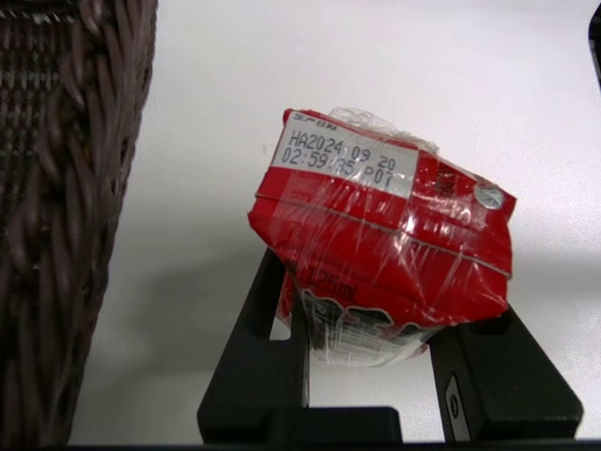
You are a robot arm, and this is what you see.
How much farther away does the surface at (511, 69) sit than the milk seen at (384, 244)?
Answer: approx. 16.0 centimeters
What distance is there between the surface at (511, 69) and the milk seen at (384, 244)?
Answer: approx. 21.7 centimeters
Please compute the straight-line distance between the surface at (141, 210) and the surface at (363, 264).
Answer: approx. 16.4 centimeters
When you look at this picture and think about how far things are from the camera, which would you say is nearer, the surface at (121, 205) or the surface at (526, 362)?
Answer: the surface at (526, 362)
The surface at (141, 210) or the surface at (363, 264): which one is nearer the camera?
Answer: the surface at (363, 264)
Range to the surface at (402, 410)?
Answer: approx. 17.1 centimeters
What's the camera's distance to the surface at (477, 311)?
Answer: approx. 6.8 centimeters
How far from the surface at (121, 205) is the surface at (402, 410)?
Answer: approx. 16.2 centimeters
